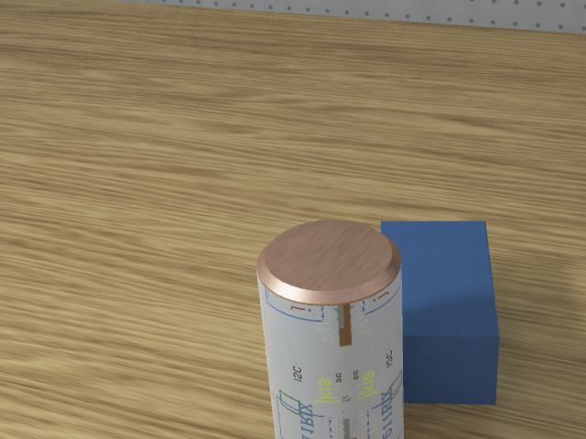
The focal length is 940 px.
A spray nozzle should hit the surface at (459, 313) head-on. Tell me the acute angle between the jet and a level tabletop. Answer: 90 degrees
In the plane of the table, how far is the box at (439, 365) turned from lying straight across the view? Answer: 84 degrees
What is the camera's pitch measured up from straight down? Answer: 58 degrees
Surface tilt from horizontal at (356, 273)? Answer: 0 degrees
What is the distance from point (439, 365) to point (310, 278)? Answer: 0.12 m
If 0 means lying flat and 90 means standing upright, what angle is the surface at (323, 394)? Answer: 90 degrees
